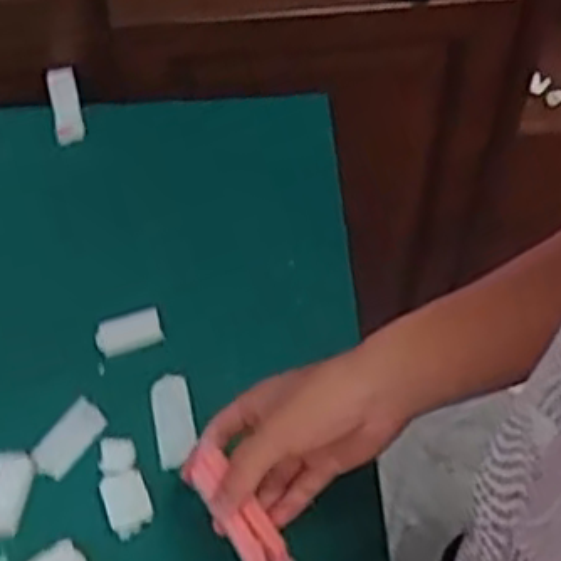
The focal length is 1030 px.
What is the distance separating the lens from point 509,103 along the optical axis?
1080mm

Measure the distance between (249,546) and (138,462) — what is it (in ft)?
0.53

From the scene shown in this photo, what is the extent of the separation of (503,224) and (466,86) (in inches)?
9.02

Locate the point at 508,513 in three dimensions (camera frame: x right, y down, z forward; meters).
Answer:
(0.099, 0.101, 0.484)

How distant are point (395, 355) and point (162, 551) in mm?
251

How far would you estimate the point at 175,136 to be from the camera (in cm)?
94.1

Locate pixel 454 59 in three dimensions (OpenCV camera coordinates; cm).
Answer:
(17.2, -22.0, 101.8)

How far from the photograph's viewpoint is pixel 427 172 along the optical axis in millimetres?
1152

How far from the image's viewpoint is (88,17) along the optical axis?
91.9 centimetres

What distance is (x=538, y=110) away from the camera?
1.11 meters

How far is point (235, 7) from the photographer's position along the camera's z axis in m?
0.95

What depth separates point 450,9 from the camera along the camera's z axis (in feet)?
3.10

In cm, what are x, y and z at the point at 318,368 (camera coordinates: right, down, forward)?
(2.1, 4.9, 60.5)

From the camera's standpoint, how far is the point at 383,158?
3.669 ft

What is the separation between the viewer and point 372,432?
1.977 ft

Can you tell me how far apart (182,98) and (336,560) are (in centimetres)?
44.2
